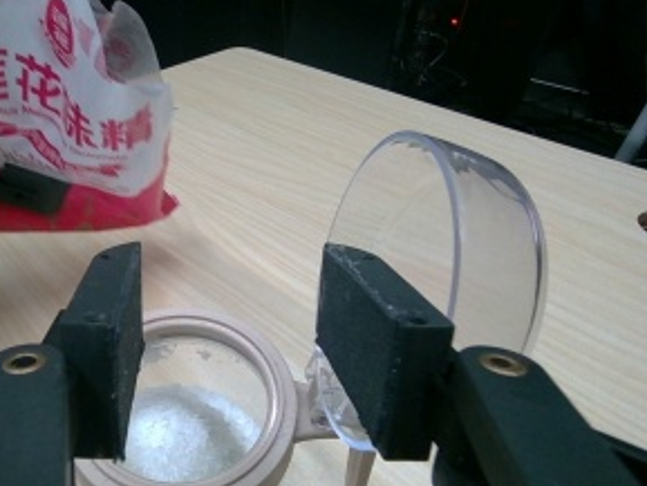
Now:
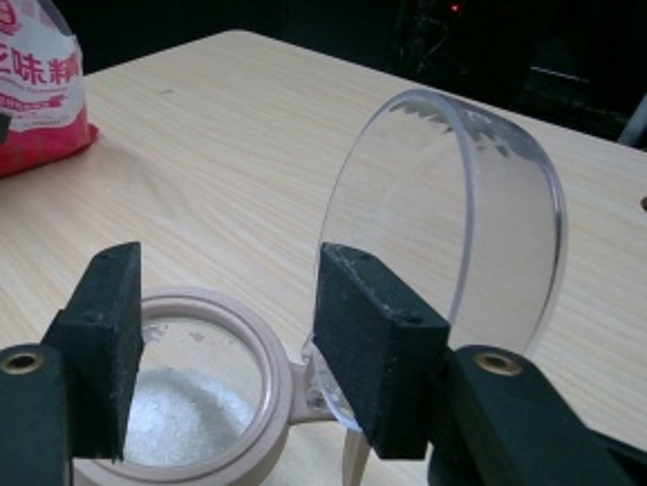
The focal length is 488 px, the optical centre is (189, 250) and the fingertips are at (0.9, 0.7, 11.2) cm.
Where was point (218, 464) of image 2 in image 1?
[227, 480]
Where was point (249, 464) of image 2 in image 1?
[257, 479]
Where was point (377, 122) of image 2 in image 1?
[377, 153]
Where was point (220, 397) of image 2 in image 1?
[227, 413]
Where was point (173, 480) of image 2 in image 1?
out of view
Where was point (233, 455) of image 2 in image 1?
[242, 471]
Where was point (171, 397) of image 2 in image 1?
[179, 413]
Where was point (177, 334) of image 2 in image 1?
[186, 353]
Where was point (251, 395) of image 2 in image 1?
[257, 411]
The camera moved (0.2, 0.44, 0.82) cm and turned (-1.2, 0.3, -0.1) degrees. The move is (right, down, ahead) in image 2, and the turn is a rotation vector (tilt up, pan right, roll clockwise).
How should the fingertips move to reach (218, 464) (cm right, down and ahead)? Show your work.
Match in image 1: (227, 480)
Lens distortion: small
Without the rotation = (227, 480) rotated by (1.2, -0.3, 0.1) degrees = (224, 468)
Parallax in x = 224 - 218 = 6 px, too small to triangulate
Depth by eye ≈ 13.3 cm
Right of the camera = (x - centre x) * depth / focal length = (218 - 189) * 13.3 / 488 = 0.8 cm
Down from the camera = (y - centre y) * depth / focal length = (464 - 250) * 13.3 / 488 = 5.8 cm
From the fingertips = (right, down, depth) - fingertips = (0.8, 5.8, 13.3) - (0.9, 0.7, 11.2) = (-0.1, 5.1, 2.1) cm
Is that point where the fingertips would close? no
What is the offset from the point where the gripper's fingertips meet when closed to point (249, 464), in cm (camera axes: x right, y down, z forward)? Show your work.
Match in image 1: (257, 479)
Lens distortion: small
Without the rotation = (257, 479) rotated by (1.2, -0.3, 0.1) degrees = (253, 467)
Parallax in x = 253 - 249 = 4 px, too small to triangulate
Depth by eye ≈ 13.4 cm
Right of the camera = (x - centre x) * depth / focal length = (249 - 189) * 13.4 / 488 = 1.6 cm
Down from the camera = (y - centre y) * depth / focal length = (464 - 250) * 13.4 / 488 = 5.9 cm
From the fingertips = (right, down, depth) - fingertips = (1.6, 5.9, 13.4) - (0.9, 0.7, 11.2) = (0.7, 5.2, 2.2) cm
Is that point where the fingertips would close? no
